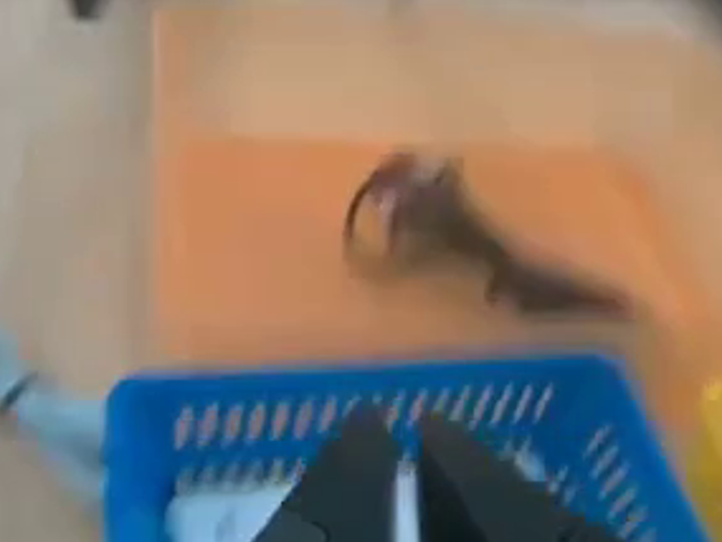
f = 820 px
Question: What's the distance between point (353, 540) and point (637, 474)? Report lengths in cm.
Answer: It comes to 19 centimeters.

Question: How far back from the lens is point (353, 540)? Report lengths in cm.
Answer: Approximately 7 centimeters.

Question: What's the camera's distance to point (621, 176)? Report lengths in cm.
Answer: It's about 42 centimeters away.

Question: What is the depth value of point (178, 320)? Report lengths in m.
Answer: Somewhere near 0.31 meters.

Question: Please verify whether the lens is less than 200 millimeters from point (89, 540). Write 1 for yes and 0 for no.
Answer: 0

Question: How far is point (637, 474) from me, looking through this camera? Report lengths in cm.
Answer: Close to 24 centimeters.

